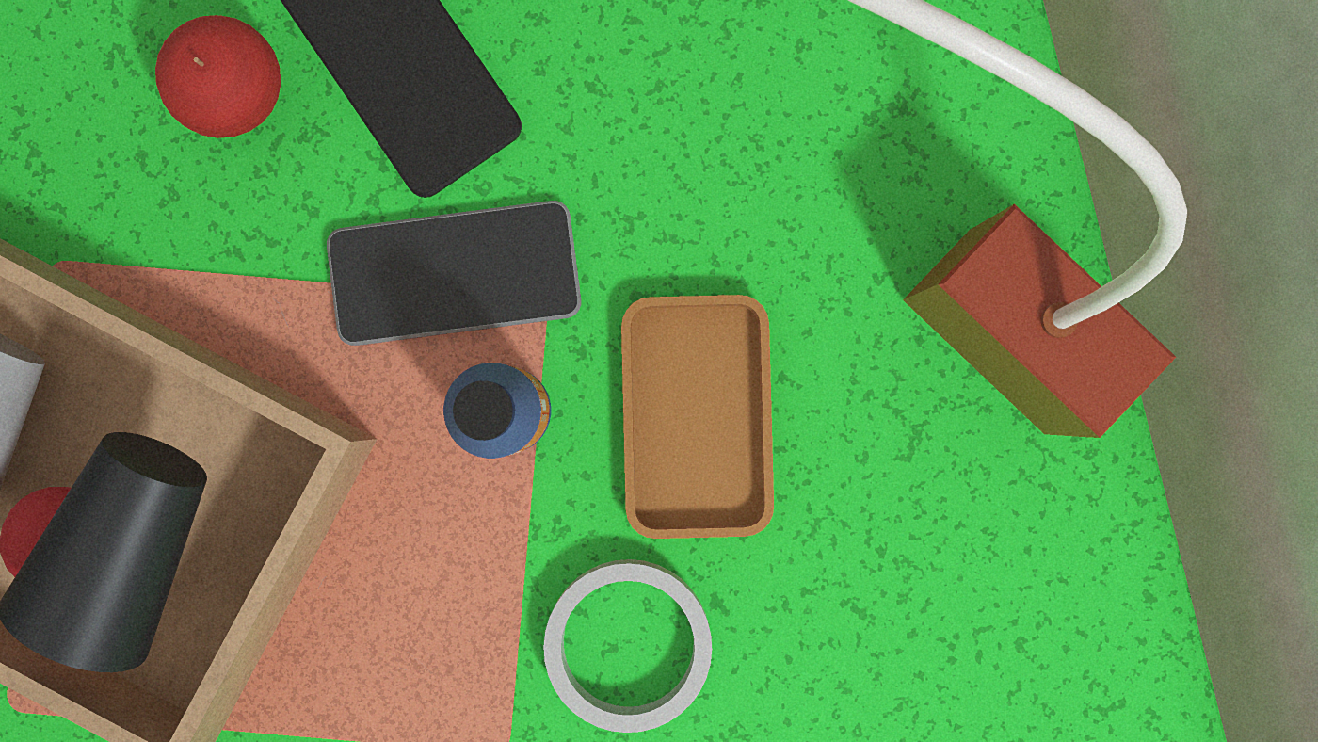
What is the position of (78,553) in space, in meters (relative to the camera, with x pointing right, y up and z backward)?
(-0.288, -0.091, -0.733)

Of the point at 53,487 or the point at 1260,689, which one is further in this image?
the point at 1260,689

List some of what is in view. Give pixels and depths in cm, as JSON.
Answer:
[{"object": "tray", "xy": [697, 416], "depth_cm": 86.2}, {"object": "cup", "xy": [107, 556], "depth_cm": 73.4}]

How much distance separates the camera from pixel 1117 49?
3.075ft

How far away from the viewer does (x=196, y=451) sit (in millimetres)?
859

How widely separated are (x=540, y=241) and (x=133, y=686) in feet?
1.140

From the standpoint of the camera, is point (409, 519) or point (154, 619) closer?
point (154, 619)

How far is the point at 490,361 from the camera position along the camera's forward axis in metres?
0.864

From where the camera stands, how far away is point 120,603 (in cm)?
74.2

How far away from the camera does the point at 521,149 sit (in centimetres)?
86.9

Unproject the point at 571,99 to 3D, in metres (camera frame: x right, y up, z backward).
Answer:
(-0.051, 0.160, -0.870)

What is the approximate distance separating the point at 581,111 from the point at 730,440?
212mm

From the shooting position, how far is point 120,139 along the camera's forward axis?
86.9cm

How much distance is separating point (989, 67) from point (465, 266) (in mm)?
431

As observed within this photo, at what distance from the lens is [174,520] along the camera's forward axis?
0.747 metres

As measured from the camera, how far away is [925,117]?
870mm

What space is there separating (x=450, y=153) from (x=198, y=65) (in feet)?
0.481

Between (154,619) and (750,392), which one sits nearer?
(154,619)
